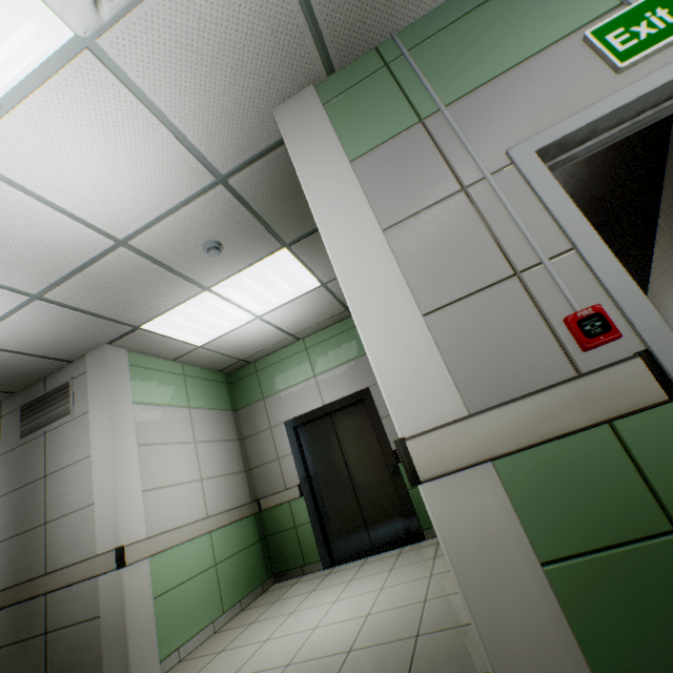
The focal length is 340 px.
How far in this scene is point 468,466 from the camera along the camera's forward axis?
1265mm

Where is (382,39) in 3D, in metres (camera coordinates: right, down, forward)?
(0.27, -1.77, 2.00)

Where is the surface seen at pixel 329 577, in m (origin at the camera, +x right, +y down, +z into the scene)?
(-0.08, 3.00, 4.18)

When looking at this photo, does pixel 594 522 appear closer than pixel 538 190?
Yes

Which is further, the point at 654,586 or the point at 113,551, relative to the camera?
the point at 113,551

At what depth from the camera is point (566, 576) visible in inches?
44.5

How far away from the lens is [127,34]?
1626 millimetres

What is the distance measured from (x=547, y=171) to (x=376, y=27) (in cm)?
135

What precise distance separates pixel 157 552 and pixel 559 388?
4.00 meters

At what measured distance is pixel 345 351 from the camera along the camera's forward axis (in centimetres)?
538

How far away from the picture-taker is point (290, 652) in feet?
8.58

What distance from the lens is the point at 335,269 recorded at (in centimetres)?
171

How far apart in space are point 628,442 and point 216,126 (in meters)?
2.65

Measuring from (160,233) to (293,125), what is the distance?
4.75ft

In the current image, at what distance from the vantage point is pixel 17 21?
148 cm

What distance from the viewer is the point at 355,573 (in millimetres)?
3979

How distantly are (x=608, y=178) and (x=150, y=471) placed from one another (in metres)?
5.89

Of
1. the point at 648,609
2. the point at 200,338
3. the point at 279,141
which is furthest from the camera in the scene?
the point at 200,338

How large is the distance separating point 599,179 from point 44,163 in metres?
4.79

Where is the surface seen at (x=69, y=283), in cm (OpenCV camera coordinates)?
(-232, -46, 292)

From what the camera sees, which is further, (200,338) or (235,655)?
(200,338)

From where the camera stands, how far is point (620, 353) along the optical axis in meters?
1.23

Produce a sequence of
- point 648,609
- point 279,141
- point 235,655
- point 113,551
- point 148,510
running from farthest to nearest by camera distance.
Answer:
1. point 148,510
2. point 113,551
3. point 235,655
4. point 279,141
5. point 648,609
